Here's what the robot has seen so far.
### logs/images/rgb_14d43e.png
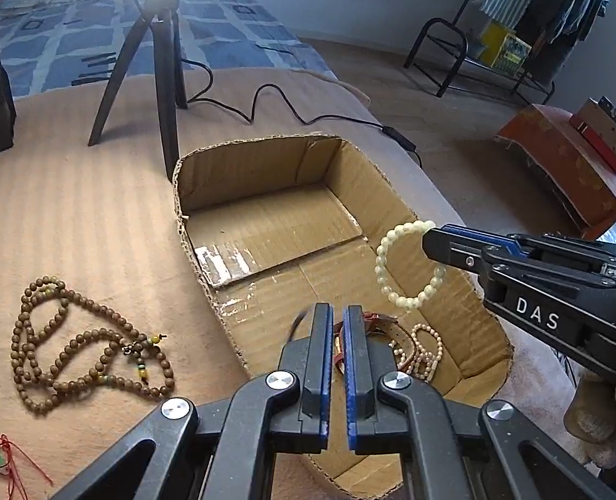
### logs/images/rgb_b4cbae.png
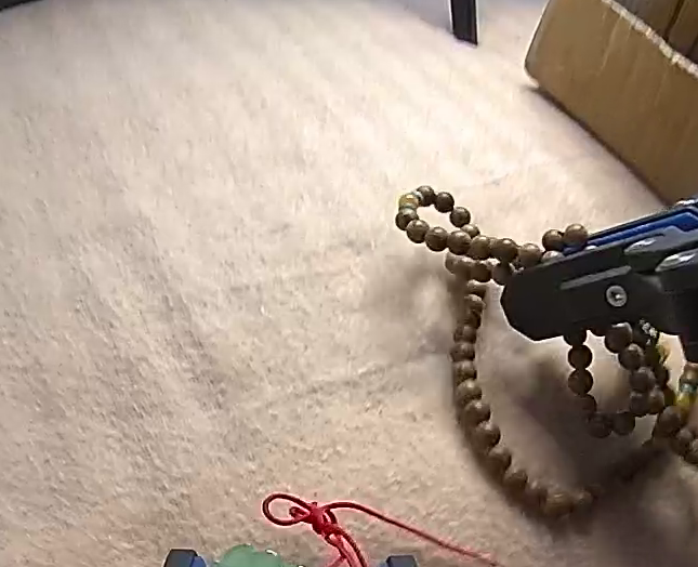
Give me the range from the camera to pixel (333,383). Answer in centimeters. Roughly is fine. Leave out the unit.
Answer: 17
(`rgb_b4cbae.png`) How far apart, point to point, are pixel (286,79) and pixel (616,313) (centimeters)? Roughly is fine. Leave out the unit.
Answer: 18
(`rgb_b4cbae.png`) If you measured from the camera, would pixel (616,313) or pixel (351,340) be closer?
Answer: pixel (616,313)
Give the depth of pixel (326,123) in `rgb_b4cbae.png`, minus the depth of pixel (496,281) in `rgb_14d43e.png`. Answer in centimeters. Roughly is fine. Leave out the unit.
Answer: 13
